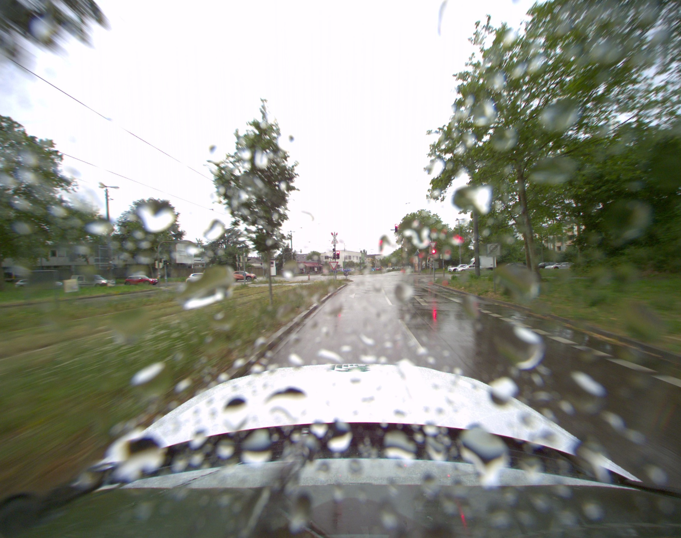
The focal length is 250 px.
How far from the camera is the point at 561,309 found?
299 inches

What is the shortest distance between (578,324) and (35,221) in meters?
45.1

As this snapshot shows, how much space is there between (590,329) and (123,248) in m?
63.7

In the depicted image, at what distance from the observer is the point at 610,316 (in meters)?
6.32

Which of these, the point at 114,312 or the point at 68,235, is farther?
the point at 68,235

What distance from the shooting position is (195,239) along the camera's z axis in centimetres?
3525

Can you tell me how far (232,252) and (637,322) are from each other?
66.6m

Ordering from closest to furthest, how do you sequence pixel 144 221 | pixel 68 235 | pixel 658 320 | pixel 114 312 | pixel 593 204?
1. pixel 658 320
2. pixel 114 312
3. pixel 593 204
4. pixel 68 235
5. pixel 144 221

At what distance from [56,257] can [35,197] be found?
43874 millimetres

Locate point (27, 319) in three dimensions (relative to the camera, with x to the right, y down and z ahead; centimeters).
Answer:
(-1046, 170, 841)

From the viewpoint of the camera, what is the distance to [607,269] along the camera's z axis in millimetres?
16570

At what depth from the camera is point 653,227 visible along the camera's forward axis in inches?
584

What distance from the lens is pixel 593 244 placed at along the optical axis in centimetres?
1965

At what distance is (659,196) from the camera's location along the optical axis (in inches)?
607

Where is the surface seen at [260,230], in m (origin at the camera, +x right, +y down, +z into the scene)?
(-2.82, -1.21, 8.46)

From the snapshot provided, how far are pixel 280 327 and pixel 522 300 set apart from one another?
9.14 m

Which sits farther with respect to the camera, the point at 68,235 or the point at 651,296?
the point at 68,235

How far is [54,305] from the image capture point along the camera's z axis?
1059 cm

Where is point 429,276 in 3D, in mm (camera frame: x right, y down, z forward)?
(8562, 875, 25962)

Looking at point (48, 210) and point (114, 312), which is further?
point (48, 210)

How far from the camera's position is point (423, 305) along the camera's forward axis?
10.2 meters

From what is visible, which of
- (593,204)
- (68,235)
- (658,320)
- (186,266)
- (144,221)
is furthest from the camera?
(186,266)

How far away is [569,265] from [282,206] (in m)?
24.9
